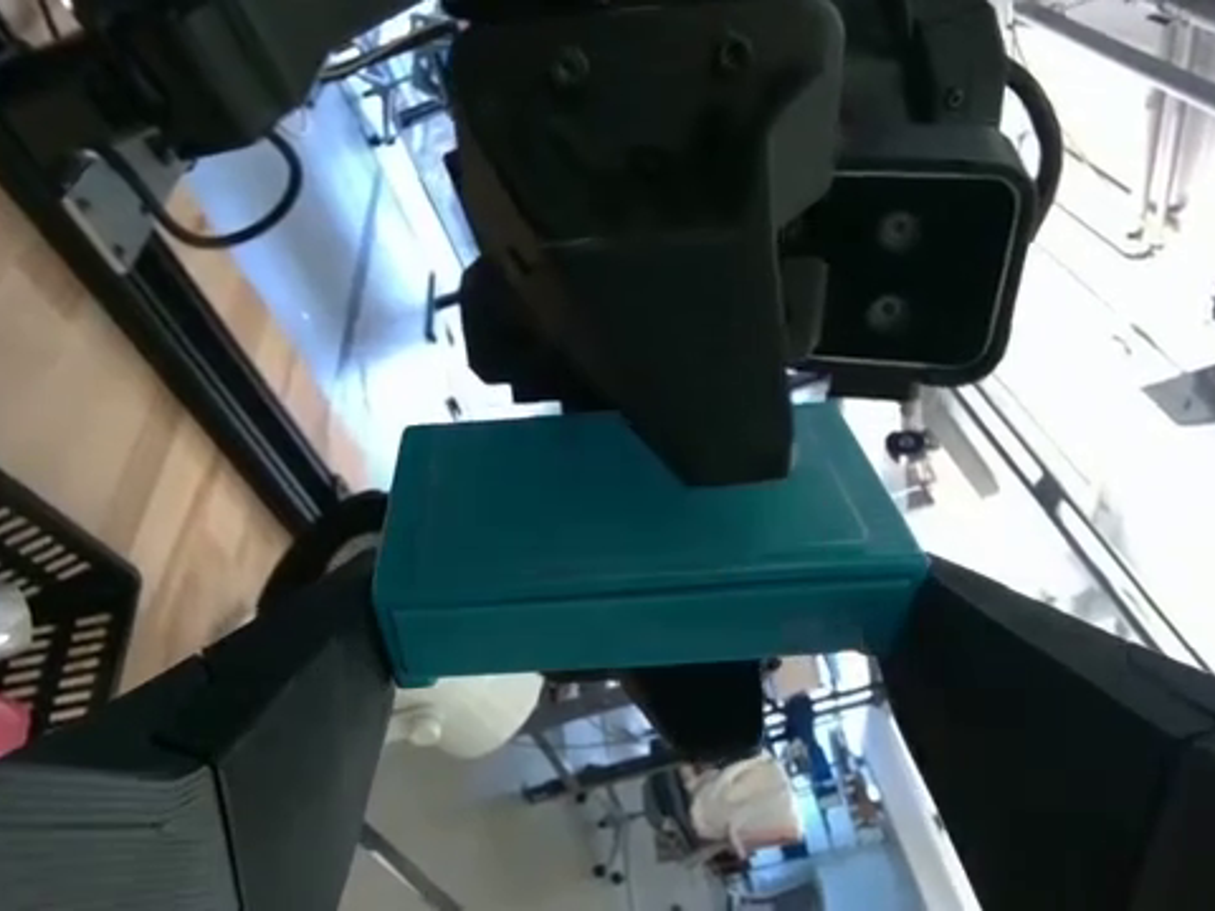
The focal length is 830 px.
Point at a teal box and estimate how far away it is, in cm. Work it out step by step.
Pixel: (565, 565)
Endpoints: (377, 558), (902, 518)
Size in pixels = sqrt((902 - 377)**2 + (558 - 518)**2) = 527 px
Real size ~ 6.2 cm
Distance from the camera = focal length * real size / size in pixels = 830 * 6.2 / 527 = 9.8 cm
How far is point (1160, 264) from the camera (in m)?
3.048
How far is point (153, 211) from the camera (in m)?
0.451
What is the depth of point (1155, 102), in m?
2.823
